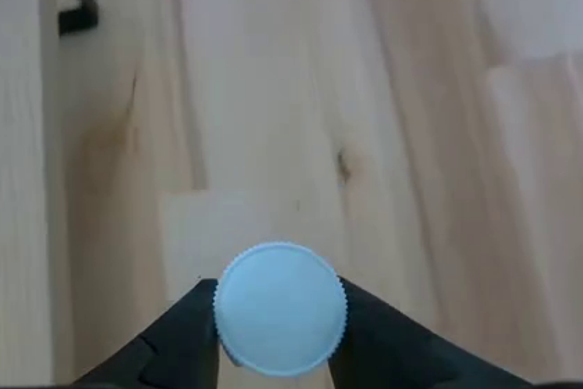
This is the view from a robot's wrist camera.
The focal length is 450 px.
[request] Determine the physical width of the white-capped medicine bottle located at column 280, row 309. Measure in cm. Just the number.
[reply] 2.6
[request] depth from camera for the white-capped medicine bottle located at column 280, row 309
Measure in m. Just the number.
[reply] 0.089
